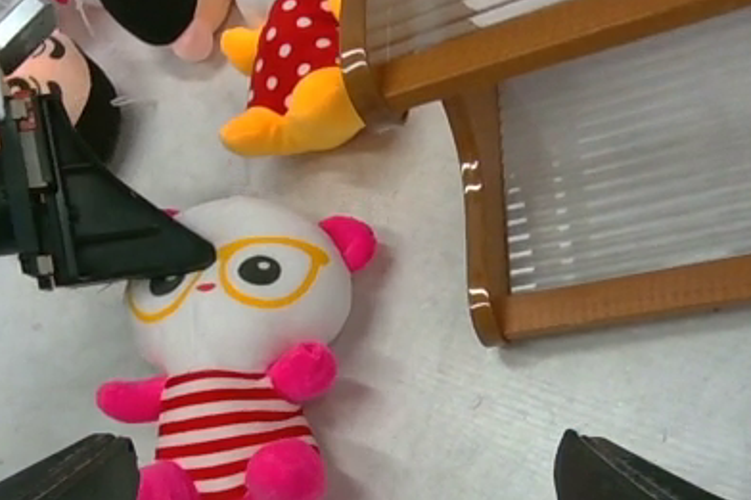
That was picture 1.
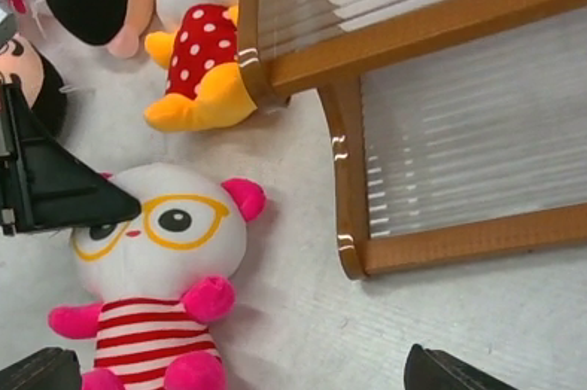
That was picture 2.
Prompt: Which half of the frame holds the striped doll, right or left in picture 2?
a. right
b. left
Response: b

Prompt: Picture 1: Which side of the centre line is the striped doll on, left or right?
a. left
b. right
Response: a

